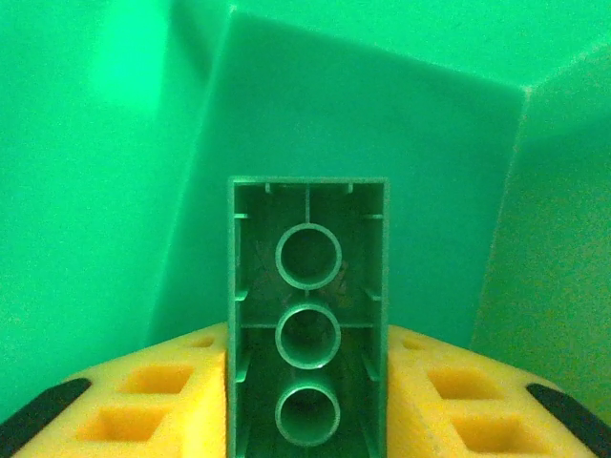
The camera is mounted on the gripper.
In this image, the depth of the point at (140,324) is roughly 11 centimetres.
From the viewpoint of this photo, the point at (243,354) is 9 centimetres away.
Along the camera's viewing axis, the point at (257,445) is 9 centimetres out.
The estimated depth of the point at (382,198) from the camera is 8 centimetres.
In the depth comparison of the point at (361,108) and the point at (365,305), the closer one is the point at (365,305).
